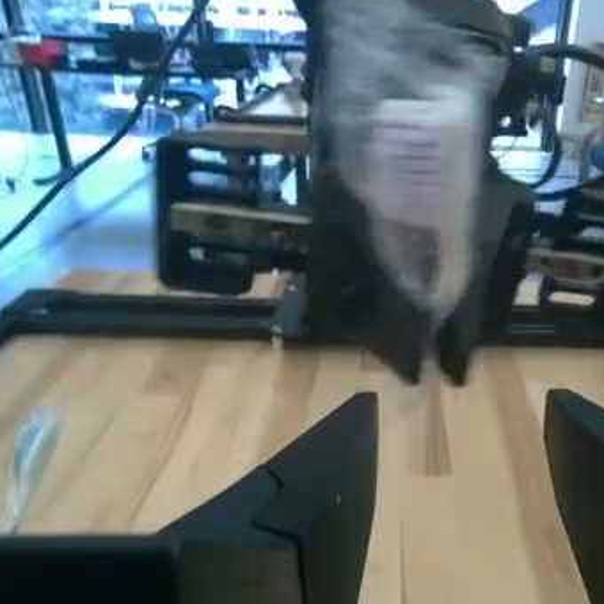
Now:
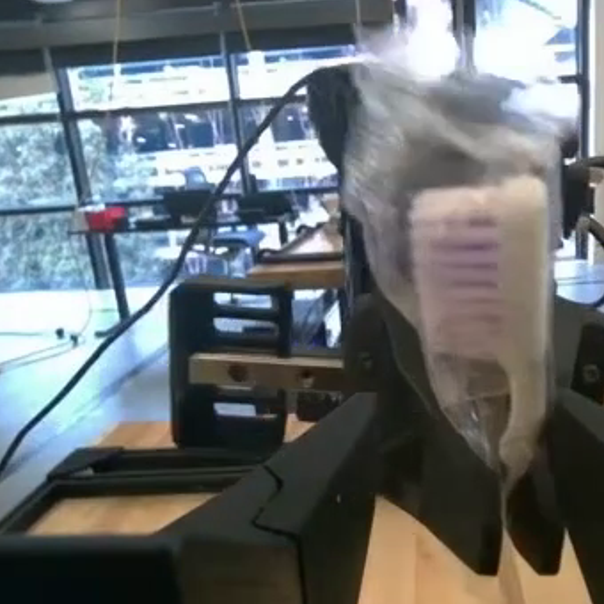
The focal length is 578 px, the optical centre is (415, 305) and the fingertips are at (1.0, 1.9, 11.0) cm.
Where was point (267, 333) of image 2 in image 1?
[239, 188]
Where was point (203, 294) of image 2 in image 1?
[182, 147]
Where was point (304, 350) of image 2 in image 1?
[272, 206]
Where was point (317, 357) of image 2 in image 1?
[285, 214]
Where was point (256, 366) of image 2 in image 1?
[231, 218]
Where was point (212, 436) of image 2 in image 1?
[186, 277]
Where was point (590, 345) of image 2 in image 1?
[518, 220]
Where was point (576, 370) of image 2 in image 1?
[503, 240]
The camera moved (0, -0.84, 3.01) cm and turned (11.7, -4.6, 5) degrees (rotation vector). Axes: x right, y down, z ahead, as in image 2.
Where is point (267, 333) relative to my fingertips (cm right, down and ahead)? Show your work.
Same point in image 1: (239, 188)
Lens distortion: small
With the camera's turn undone = (239, 188) rotated by (-11.7, 4.6, -5) degrees = (287, 322)
Parallax in x = 287 - 267 = 20 px
Pixels from centre = 287 - 415 = -128 px
Depth = (focal length * move right - pixels from centre * move ahead) / parallax = (578 * 0 - (-128) * 3.01) / 20 = (0 - (-385.28)) / 20 = 385.28 / 20 = 19.3 cm
Right of the camera = (x - centre x) * depth / focal length = (267 - 415) * 19.3 / 578 = -4.9 cm
Down from the camera = (y - centre y) * depth / focal length = (333 - 305) * 19.3 / 578 = 0.9 cm
From the fingertips = (right, down, depth) - fingertips = (-4.9, 0.9, 19.3) - (1.0, 1.9, 11.0) = (-5.9, -1.0, 8.3) cm
Is that point where the fingertips would close? no
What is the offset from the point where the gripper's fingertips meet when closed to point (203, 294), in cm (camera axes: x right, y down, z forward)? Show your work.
Same point in image 1: (182, 147)
Lens distortion: small
With the camera's turn undone = (182, 147) rotated by (-11.7, 4.6, -5) degrees = (233, 289)
Parallax in x = 233 - 203 = 30 px
Pixels from centre = 233 - 415 = -182 px
Depth = (focal length * move right - pixels from centre * move ahead) / parallax = (578 * 0 - (-182) * 3.01) / 30 = (0 - (-547.82)) / 30 = 547.82 / 30 = 18.3 cm
Right of the camera = (x - centre x) * depth / focal length = (203 - 415) * 18.3 / 578 = -6.7 cm
Down from the camera = (y - centre y) * depth / focal length = (294 - 305) * 18.3 / 578 = -0.3 cm
From the fingertips = (right, down, depth) - fingertips = (-6.7, -0.3, 18.3) - (1.0, 1.9, 11.0) = (-7.7, -2.2, 7.3) cm
Is that point where the fingertips would close? no
